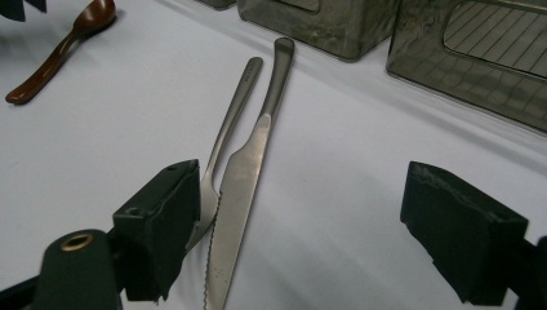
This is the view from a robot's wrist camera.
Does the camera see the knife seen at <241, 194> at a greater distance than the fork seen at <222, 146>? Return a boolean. False
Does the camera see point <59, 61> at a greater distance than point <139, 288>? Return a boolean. True
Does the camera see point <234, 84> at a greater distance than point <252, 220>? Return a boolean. True
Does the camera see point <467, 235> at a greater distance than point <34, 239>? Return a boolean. False
